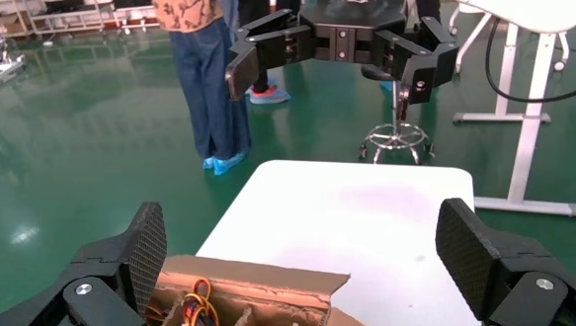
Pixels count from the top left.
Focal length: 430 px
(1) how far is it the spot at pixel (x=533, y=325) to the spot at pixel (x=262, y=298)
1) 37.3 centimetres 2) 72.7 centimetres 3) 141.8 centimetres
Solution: 1
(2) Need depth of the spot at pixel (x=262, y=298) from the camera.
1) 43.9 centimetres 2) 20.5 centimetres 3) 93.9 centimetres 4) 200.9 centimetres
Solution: 1
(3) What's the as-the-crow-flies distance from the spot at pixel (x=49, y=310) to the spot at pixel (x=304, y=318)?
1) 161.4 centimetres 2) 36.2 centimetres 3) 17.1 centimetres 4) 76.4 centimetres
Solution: 2
